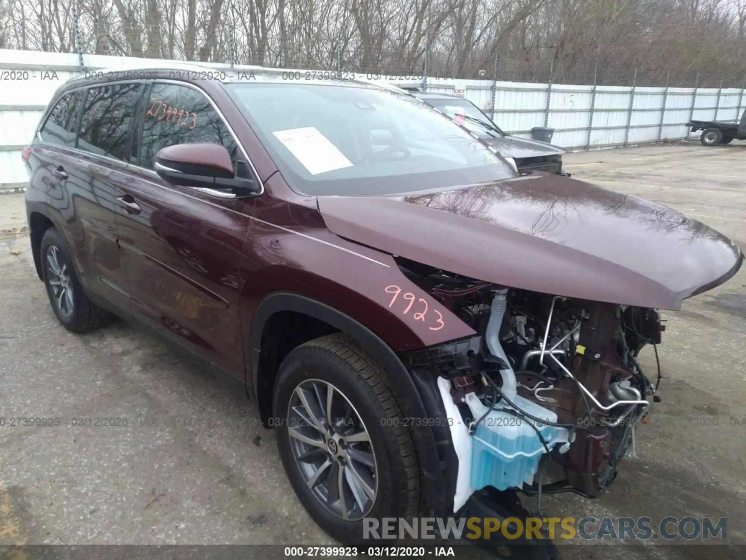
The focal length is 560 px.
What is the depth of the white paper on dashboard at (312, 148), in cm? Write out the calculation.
Edges: (273, 132), (353, 165)
Physical size ~ 39.2 cm
Size in pixels = sqrt((353 - 273)**2 + (165 - 132)**2) = 87 px
Distance from the camera = focal length * physical size / size in pixels = 560 * 39.2 / 87 = 252.3 cm
